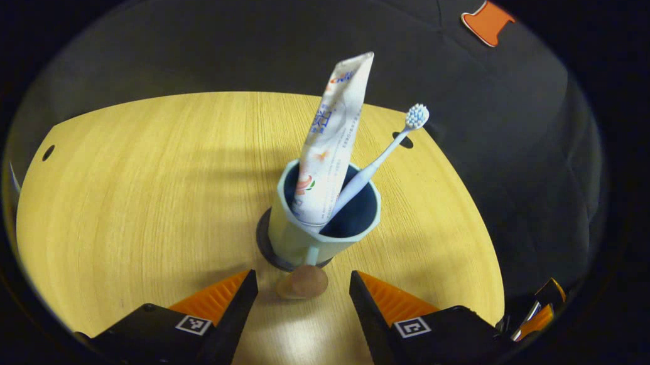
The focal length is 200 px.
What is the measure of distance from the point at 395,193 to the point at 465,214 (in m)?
0.19

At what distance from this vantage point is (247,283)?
110 mm

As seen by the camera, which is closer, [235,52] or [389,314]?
[389,314]

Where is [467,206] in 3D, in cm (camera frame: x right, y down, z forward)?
(33.1, 5.6, 37.6)

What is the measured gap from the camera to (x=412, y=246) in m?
0.28

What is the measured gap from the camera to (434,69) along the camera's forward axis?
0.38 metres

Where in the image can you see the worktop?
(155, 199)

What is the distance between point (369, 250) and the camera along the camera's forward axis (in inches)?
10.15

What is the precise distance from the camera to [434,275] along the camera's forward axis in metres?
0.25

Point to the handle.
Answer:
[312, 254]

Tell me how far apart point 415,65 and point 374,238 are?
44.5cm

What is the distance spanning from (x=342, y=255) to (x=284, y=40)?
0.43 m

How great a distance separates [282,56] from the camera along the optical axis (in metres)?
0.32

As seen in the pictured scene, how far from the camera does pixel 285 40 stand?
286 mm

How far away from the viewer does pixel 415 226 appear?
0.994 ft

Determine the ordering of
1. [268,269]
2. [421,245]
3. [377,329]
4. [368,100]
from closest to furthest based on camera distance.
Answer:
[377,329] → [268,269] → [421,245] → [368,100]

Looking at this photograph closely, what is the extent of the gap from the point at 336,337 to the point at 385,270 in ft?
0.40

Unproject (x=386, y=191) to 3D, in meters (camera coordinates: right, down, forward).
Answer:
(0.105, 0.017, 0.330)

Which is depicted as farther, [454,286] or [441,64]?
[441,64]
